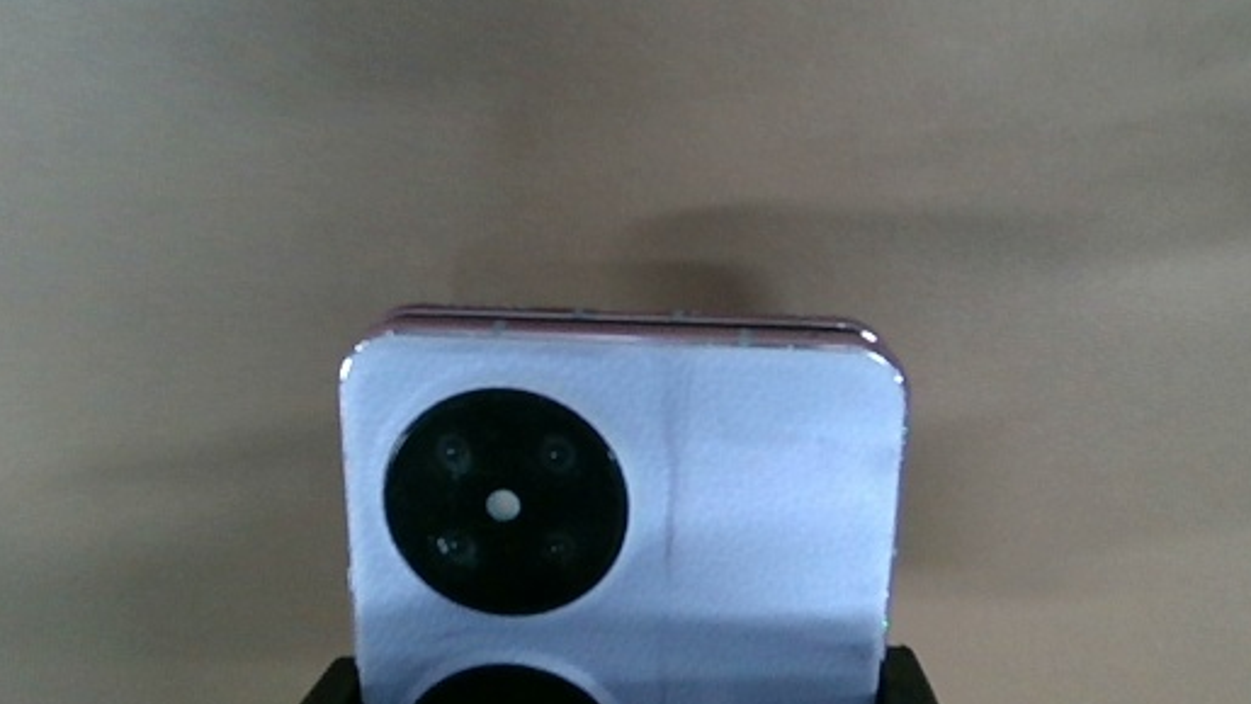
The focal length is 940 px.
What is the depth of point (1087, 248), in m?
0.17
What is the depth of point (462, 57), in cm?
15.6
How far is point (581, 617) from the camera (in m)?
0.12
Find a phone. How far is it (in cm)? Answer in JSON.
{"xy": [623, 520], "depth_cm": 11.7}
